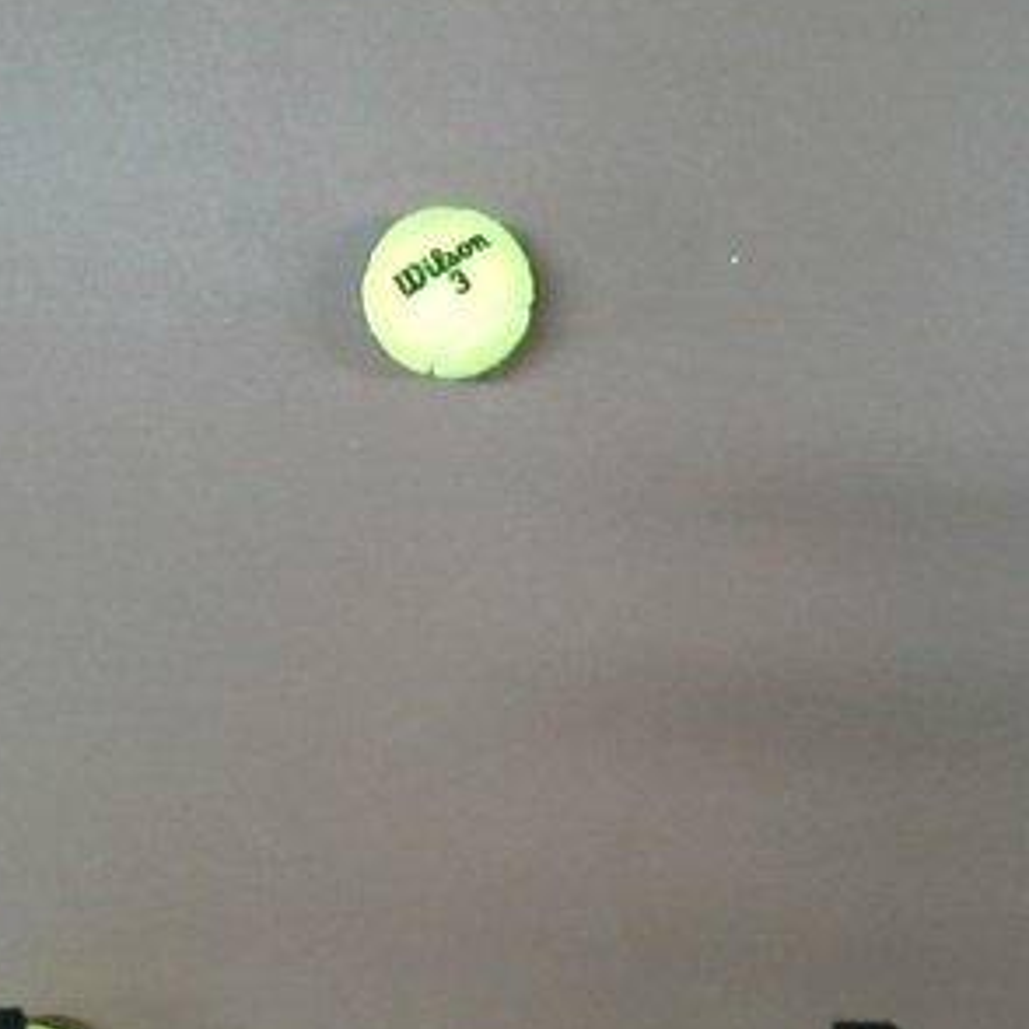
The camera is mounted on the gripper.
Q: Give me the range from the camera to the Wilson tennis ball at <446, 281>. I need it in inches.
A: about 20.8 in
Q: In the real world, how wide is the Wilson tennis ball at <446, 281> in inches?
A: about 2.6 in
